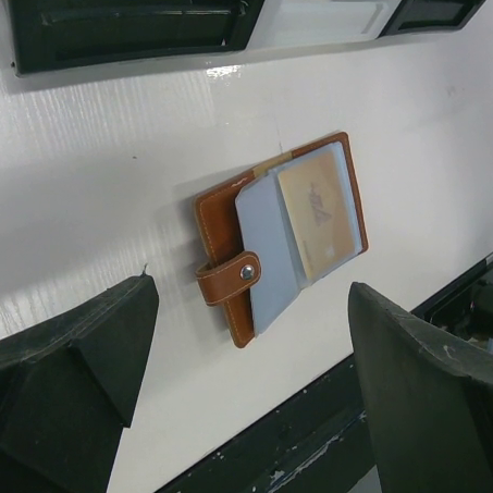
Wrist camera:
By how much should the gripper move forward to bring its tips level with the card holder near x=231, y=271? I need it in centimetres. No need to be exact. 6 cm
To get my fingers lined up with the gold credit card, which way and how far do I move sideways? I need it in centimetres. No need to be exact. right 4 cm
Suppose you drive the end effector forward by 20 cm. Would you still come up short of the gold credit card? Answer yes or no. no
